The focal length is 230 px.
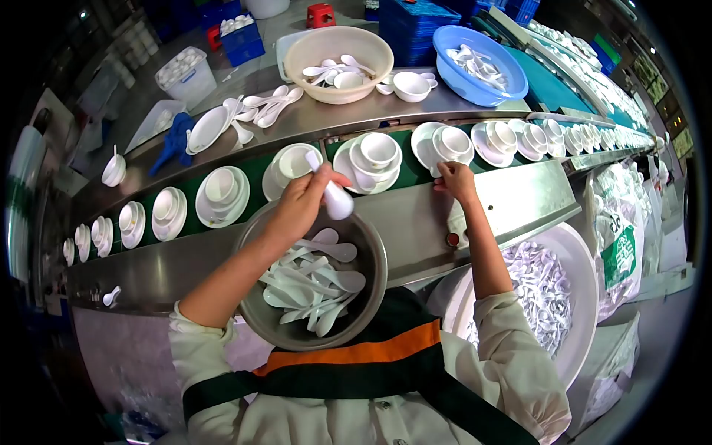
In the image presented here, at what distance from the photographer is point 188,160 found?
1.657 feet

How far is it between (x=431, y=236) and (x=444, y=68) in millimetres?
498

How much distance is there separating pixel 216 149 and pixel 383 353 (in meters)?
0.59

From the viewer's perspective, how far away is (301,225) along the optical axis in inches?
10.06

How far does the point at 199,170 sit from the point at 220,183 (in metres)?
0.11

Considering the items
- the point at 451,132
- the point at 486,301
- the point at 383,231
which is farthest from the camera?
the point at 451,132

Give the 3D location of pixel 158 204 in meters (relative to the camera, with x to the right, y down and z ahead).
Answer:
(-0.511, -0.015, 0.435)

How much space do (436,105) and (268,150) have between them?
485 millimetres

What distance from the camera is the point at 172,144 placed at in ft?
1.62

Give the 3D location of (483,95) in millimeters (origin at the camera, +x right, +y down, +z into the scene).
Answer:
(388, -344, 538)

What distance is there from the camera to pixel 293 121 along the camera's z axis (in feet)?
1.86

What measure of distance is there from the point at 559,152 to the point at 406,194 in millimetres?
669

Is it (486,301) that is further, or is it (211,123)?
(211,123)

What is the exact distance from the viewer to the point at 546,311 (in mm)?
673

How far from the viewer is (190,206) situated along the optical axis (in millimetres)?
490

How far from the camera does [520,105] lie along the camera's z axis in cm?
58.4

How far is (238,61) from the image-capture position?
1.82 m

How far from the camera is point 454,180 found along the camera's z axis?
0.41 metres

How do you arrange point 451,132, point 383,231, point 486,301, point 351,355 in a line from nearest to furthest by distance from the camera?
point 351,355 < point 486,301 < point 383,231 < point 451,132

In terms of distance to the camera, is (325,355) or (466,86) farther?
(466,86)

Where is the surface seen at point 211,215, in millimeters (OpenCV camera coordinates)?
(-336, 12, 463)

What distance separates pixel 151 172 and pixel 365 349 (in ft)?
2.50

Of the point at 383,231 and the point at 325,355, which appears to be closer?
the point at 325,355
